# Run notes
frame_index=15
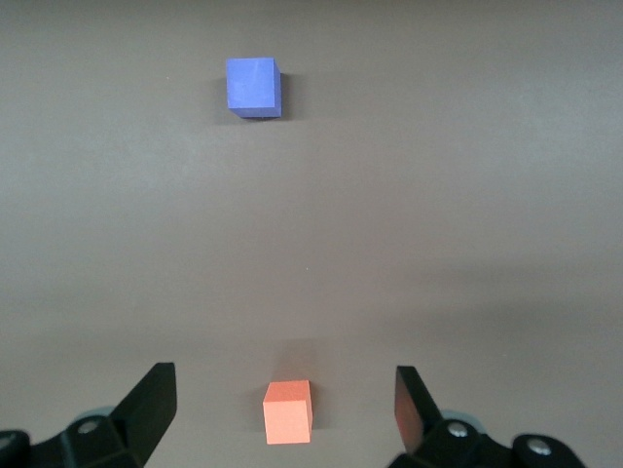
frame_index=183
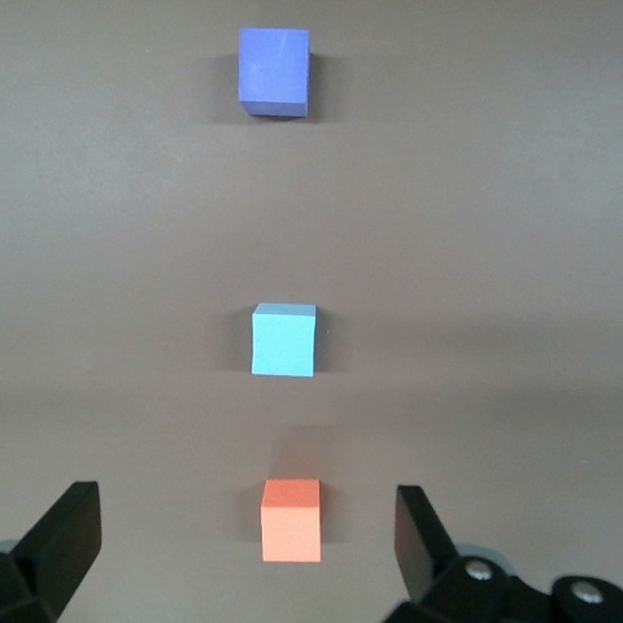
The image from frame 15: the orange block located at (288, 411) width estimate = 66 mm
